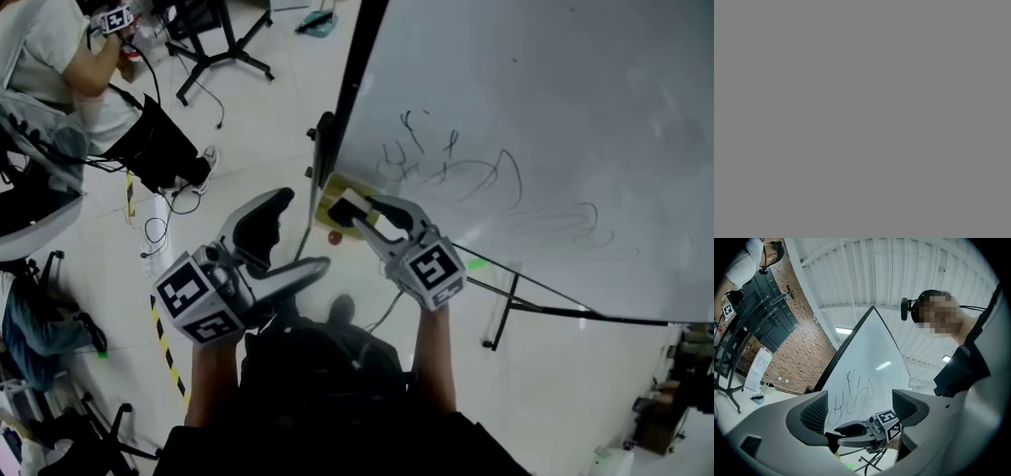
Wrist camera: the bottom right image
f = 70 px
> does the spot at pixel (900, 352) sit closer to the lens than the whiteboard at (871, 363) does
no
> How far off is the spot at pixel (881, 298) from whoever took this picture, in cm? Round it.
125
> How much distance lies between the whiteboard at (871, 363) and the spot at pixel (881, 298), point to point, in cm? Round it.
163
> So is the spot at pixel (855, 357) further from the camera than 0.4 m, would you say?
no
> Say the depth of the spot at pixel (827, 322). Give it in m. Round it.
2.35
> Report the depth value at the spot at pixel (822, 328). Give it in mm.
2283
